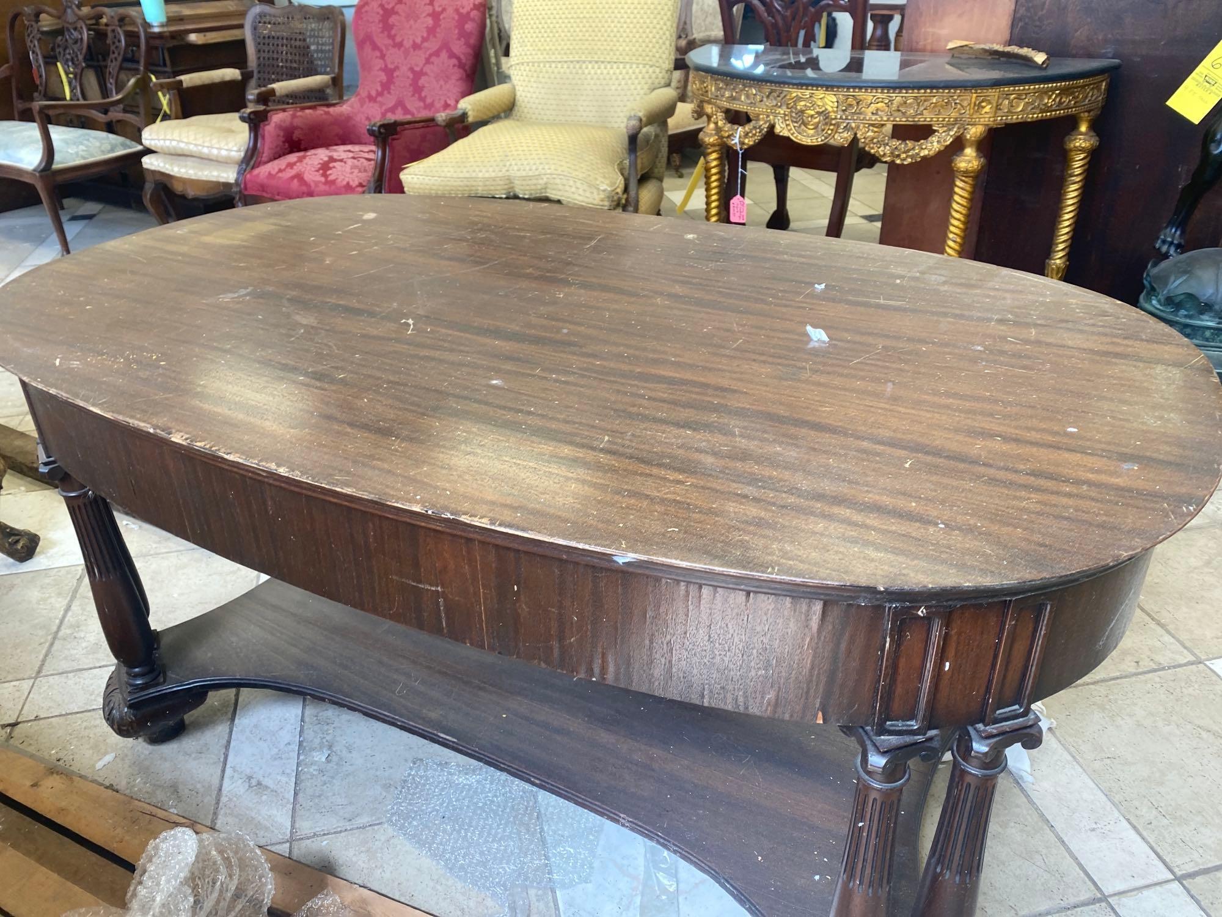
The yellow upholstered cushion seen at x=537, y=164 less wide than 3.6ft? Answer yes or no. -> Yes
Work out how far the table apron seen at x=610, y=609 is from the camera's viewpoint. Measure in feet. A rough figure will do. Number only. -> 5
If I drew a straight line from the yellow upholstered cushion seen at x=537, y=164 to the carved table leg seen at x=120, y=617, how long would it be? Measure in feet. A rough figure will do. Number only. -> 5
